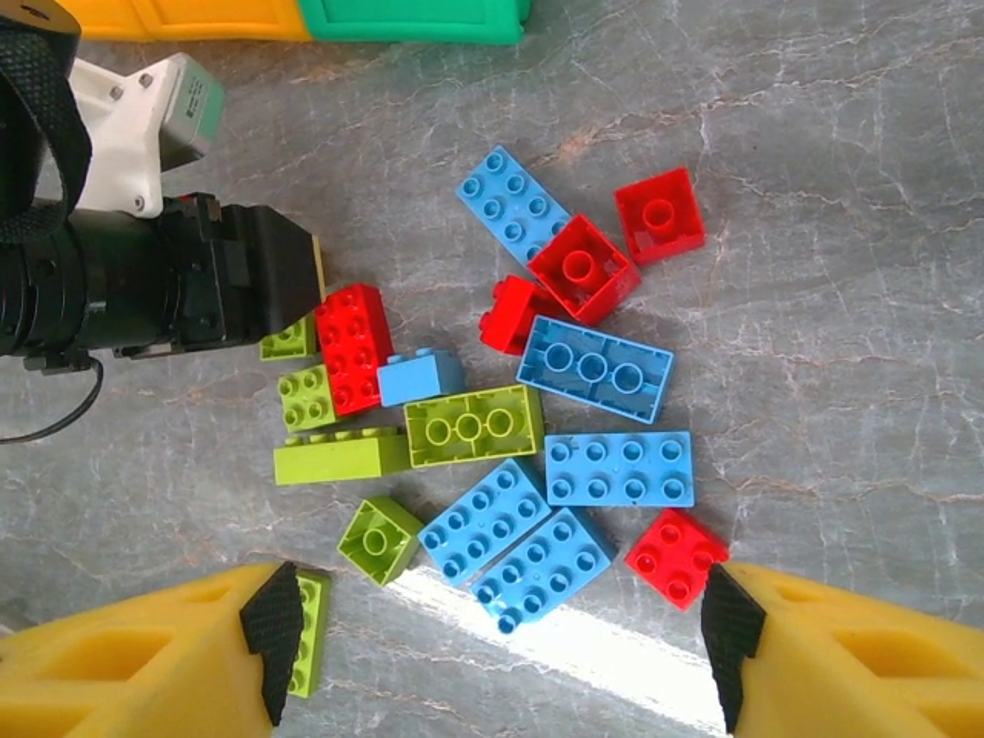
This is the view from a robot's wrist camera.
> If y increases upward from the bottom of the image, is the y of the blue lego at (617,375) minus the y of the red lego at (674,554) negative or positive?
Positive
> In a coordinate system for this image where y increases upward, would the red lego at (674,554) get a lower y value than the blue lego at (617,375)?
Yes
